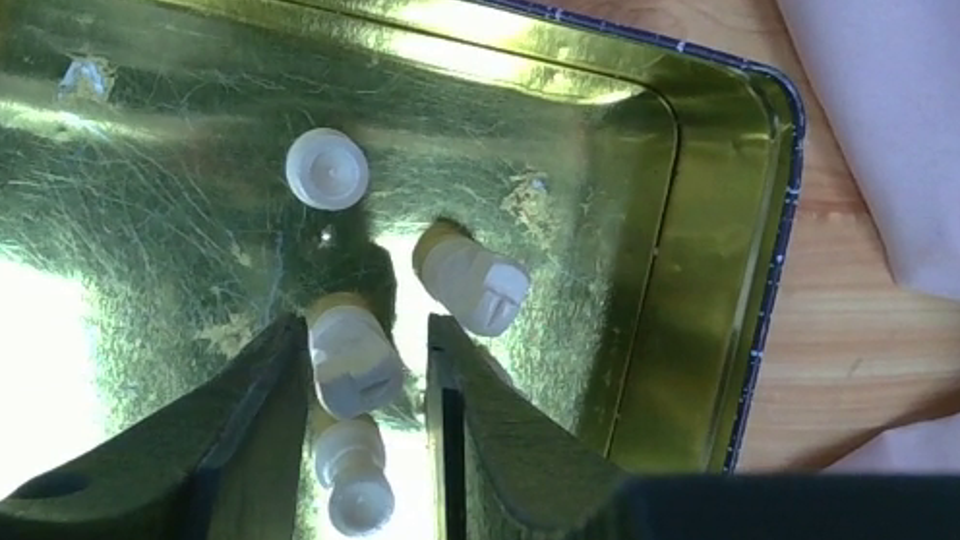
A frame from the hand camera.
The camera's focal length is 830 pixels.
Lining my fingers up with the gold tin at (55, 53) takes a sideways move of 0.067 m left.
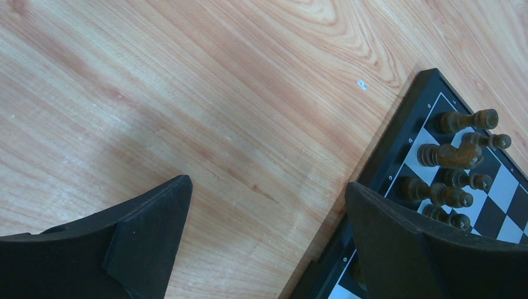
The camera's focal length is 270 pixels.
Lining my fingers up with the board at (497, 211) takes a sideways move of 0.199 m right.
